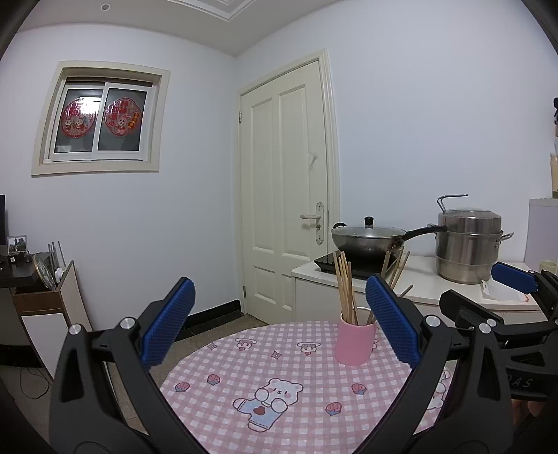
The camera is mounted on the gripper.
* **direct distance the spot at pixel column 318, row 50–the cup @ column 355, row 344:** 1.6 m
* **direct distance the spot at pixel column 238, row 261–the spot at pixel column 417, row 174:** 1.6 m
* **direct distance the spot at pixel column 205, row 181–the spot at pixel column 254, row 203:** 0.4 m
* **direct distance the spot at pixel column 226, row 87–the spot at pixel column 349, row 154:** 1.4 m
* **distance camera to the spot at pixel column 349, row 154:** 1.1 m
